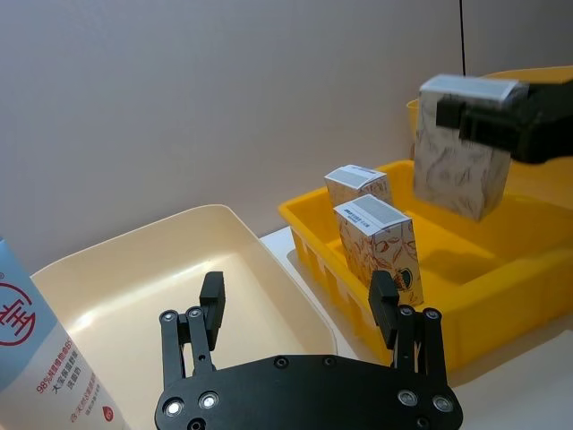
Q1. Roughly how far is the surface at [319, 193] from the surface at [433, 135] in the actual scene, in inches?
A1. About 6.8 inches.

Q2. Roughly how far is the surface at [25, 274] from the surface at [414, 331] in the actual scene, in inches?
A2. About 9.0 inches.

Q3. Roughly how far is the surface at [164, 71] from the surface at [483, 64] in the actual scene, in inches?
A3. About 19.6 inches.

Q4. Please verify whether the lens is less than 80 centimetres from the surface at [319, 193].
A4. yes

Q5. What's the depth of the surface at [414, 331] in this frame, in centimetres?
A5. It's 15.0 centimetres away.

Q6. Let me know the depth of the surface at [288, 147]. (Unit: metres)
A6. 0.490 metres.

